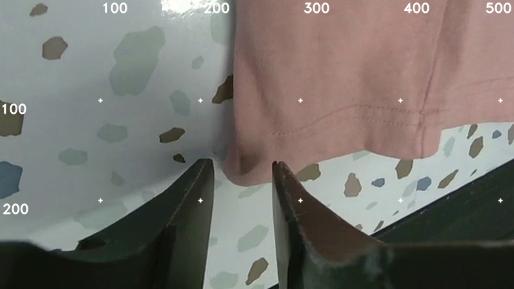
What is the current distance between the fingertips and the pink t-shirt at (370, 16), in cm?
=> About 8.4 centimeters straight-line.
